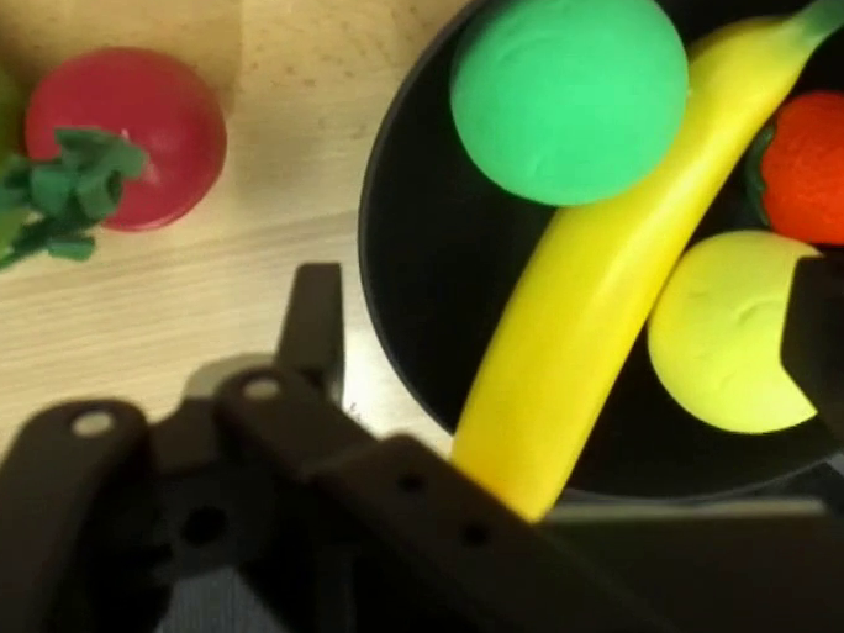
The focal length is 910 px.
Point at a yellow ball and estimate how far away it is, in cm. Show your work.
Pixel: (728, 335)
Opposite edges: (730, 432), (733, 231)
Size in the image = √((733 - 730)² + (432 - 231)²) = 201 px
Physical size ≈ 5.9 cm
Depth = focal length × physical size / size in the image = 910 × 5.9 / 201 = 26.7 cm
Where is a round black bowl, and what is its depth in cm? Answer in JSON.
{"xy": [438, 260], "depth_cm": 27.9}
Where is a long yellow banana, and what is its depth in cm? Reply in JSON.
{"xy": [622, 273], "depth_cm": 24.8}
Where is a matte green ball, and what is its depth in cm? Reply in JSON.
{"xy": [568, 88], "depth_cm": 21.0}
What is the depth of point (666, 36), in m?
0.216
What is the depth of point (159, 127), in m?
0.233
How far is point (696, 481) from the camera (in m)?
0.277
